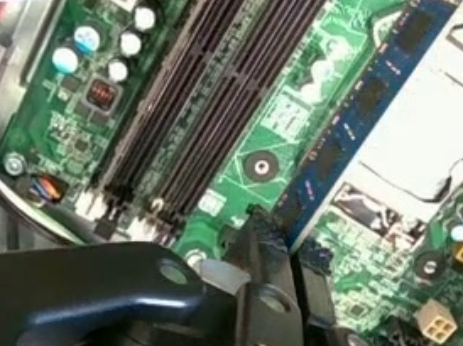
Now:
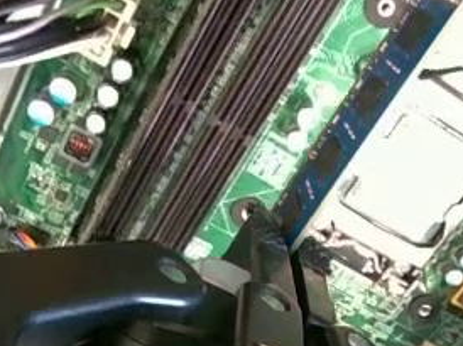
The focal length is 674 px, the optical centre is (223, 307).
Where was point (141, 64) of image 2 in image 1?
[162, 15]
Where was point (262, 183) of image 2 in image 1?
[275, 136]
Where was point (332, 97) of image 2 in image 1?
[344, 51]
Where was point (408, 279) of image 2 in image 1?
[414, 234]
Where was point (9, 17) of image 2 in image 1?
out of view
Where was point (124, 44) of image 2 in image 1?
out of view
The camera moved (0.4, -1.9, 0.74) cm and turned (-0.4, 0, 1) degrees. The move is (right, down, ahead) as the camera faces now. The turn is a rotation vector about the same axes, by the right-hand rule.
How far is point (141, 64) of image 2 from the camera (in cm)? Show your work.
Match in image 1: (162, 15)
Lens distortion: small
Without the rotation = (162, 15) rotated by (0.4, 0, -1) degrees = (157, 11)
Disparity in y = 11 - 64 = -53 px
Pixels from centre = 11 - 307 = -296 px
Depth = (focal length * move down - pixels from centre * move ahead) / disparity = (674 * (-1.9) - (-296) * 0.74) / (-53) = (-1280.6 - (-219.04)) / (-53) = -1061.56 / (-53) = 20.0 cm
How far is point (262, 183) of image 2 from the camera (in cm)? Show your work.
Match in image 1: (275, 136)
Lens distortion: small
Without the rotation = (275, 136) rotated by (0.4, 0, -1) degrees = (272, 130)
Disparity in y = 130 - 183 = -53 px
Pixels from centre = 130 - 307 = -177 px
Depth = (focal length * move down - pixels from centre * move ahead) / disparity = (674 * (-1.9) - (-177) * 0.74) / (-53) = (-1280.6 - (-130.98)) / (-53) = -1149.62 / (-53) = 21.7 cm
